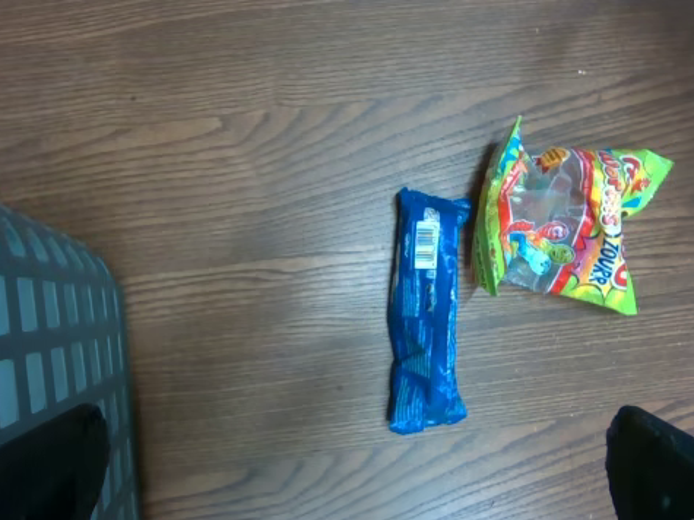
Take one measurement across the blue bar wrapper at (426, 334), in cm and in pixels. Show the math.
Real span ≈ 18.0 cm
Edge pixels: (425, 426), (430, 197)
Span in the image = √((430 − 425)² + (426 − 197)²) = 229 px
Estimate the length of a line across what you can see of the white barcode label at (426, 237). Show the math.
Real span ≈ 3.8 cm
Edge pixels: (425, 269), (427, 221)
Span in the image = √((427 − 425)² + (269 − 221)²) = 48 px
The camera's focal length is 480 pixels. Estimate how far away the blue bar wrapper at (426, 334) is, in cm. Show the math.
Distance from the camera = focal length × real span / span in the image = 480 × 18.0 / 229 = 37.7 cm
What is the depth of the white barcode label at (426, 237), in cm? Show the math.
Distance from the camera = focal length × real span / span in the image = 480 × 3.8 / 48 = 38.0 cm
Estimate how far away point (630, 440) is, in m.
0.087
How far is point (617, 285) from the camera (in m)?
0.370
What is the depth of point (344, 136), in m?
0.399
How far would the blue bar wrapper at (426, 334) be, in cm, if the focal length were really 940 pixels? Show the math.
Distance from the camera = focal length × real span / span in the image = 940 × 18.0 / 229 = 73.9 cm
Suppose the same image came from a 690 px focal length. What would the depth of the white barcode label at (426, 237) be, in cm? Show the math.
Distance from the camera = focal length × real span / span in the image = 690 × 3.8 / 48 = 54.6 cm
